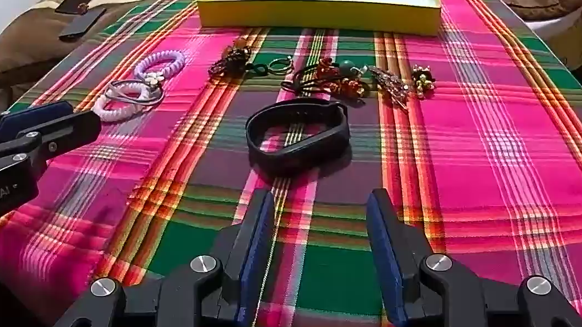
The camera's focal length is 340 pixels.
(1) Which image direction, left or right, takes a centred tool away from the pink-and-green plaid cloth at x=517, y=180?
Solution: left
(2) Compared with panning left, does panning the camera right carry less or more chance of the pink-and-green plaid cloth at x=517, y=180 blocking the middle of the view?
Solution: more
